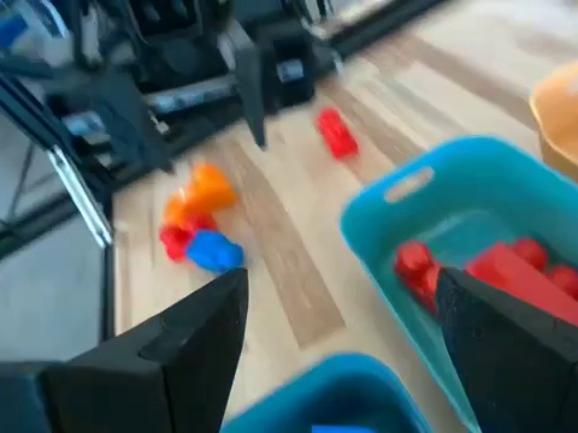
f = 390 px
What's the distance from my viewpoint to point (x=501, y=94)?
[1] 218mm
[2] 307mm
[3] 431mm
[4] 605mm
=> 3
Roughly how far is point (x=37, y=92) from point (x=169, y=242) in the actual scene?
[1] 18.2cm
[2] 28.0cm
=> 2
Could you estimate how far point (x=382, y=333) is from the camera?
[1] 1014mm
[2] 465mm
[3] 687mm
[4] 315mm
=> 4
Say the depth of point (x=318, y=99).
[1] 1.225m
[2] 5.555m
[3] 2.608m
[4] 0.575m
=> 4
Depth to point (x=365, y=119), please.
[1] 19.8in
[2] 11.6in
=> 1
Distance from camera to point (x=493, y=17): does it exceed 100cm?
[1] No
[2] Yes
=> 1
